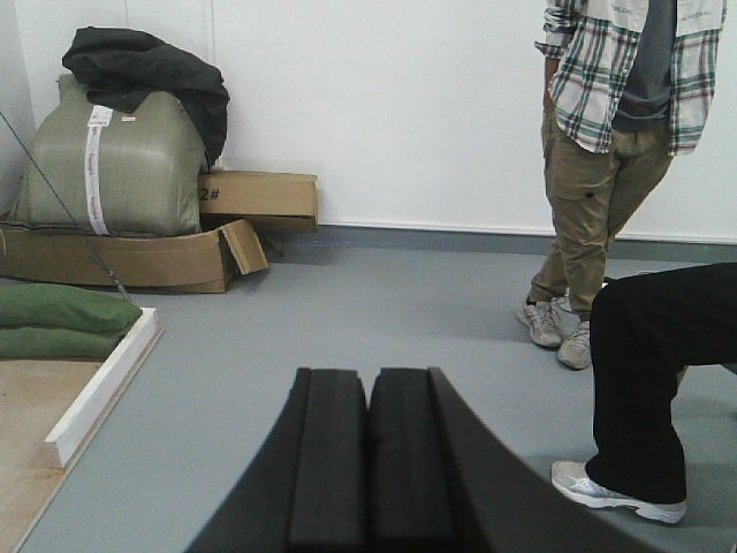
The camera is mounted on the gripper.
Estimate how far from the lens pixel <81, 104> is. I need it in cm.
217.9 centimetres.

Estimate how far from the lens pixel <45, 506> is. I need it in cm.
124.0 centimetres.

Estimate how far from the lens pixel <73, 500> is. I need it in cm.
126.6 centimetres.

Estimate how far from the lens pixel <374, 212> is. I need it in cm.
270.7 centimetres.

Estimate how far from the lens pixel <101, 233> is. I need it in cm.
207.9 centimetres.

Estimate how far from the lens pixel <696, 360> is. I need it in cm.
114.1 centimetres.

